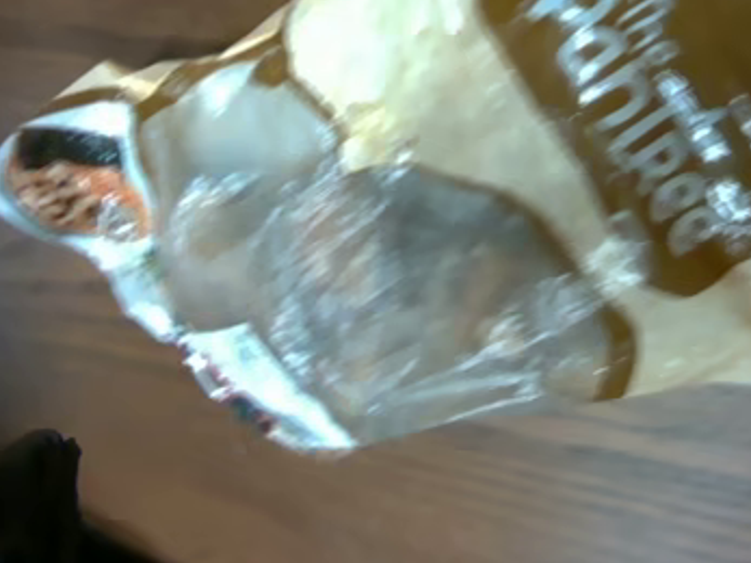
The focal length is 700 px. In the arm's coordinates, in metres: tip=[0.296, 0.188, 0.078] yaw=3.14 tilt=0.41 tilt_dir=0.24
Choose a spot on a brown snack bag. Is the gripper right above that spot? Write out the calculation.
Brown snack bag: at (628, 195)
Going straight down, the gripper lands at: (557, 266)
Gap right in the picture ≈ 0.012 m
Gap up in the picture ≈ 0.018 m
Picture right, in the arm's axes = (cos(yaw), sin(yaw)) = (cos(3.14), sin(3.14)) = (-1.000, 0.002)
Picture up, in the arm's axes = (-sin(yaw), cos(yaw)) = (-0.002, -1.000)
Move = gap right × picture right + gap up × picture up = 0.012 × (-1.000, 0.002) + 0.018 × (-0.002, -1.000) = (-0.012, -0.018) m
New position = tip + move = (0.296, 0.188) + (-0.012, -0.018) = (0.284, 0.170) m
Distance to move = √((-0.012)² + (-0.018)²) = 0.022 m
Lined up (within 0.02 m)? 0.022 ≥ 0.02, so no
